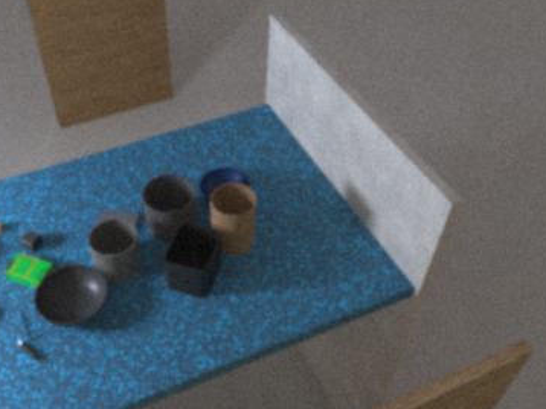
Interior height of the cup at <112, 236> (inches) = 3 inches
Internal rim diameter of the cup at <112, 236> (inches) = 3 inches
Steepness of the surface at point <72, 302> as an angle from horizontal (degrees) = 0°
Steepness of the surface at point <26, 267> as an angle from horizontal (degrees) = 1°
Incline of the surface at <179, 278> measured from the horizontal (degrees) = 90°
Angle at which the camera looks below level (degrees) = 47°
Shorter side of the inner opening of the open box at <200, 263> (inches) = 3 inches
